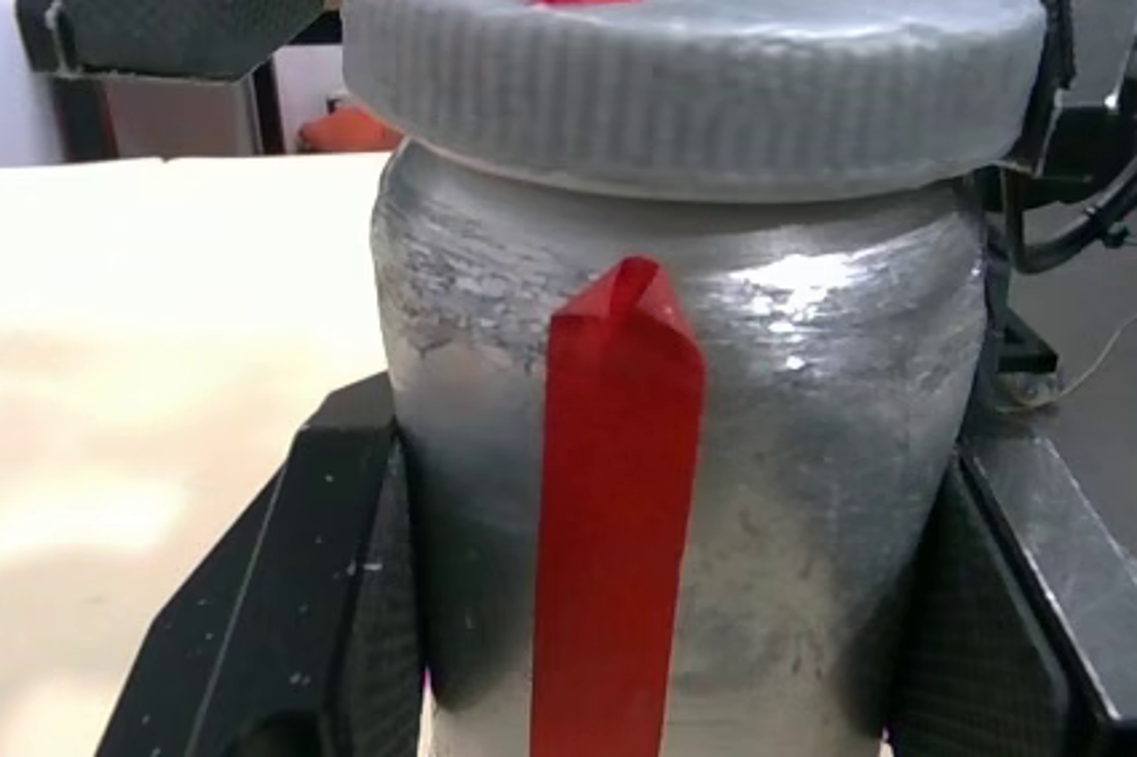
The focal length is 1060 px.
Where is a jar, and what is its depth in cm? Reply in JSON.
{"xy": [766, 127], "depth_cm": 5.8}
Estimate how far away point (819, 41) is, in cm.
5.7
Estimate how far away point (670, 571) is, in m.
0.066
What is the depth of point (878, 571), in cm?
7.2
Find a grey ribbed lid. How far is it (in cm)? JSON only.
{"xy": [785, 62], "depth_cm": 5.7}
